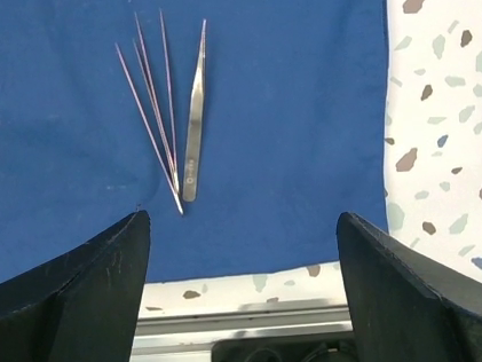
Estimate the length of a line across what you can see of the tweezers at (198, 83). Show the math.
Actual span ≈ 13.3 cm
Edges: (188, 202), (204, 19)
Span in the image = √((204 - 188)² + (202 - 19)²) = 184 px
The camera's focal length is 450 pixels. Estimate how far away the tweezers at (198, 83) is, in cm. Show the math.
Distance = focal length × actual span / span in the image = 450 × 13.3 / 184 = 32.5 cm
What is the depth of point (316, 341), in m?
0.378
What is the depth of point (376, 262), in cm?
10.5
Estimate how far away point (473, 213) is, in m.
0.370
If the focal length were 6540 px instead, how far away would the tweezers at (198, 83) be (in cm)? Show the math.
Distance = focal length × actual span / span in the image = 6540 × 13.3 / 184 = 472.7 cm
